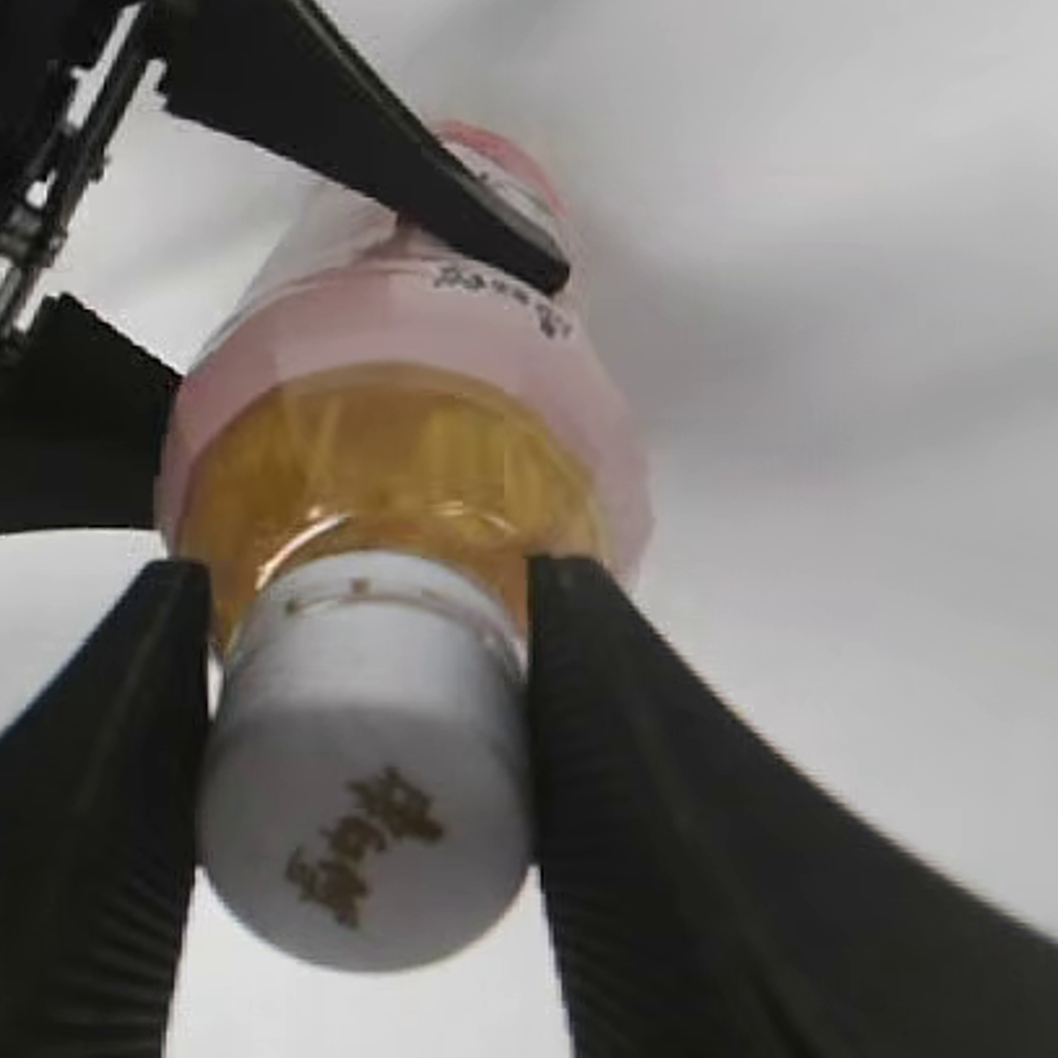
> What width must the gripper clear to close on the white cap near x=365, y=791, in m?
About 0.026 m across.
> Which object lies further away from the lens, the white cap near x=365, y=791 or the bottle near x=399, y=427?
The more distant is the bottle.
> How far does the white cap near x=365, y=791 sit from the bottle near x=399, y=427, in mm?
44 mm or so.
